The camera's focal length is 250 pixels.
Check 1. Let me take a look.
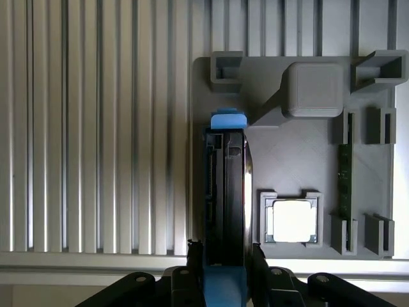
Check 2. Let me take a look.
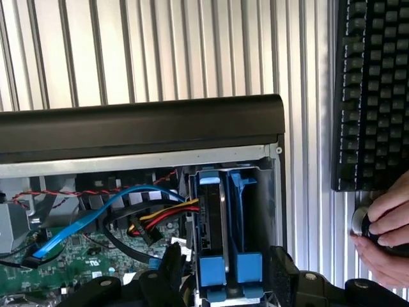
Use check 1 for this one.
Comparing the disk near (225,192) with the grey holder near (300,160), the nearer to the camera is the disk.
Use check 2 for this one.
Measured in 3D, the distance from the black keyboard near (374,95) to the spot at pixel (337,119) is 5.3 cm.
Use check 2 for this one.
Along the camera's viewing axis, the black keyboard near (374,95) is 32.9 cm out.
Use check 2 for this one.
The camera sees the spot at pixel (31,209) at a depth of 19.3 cm.
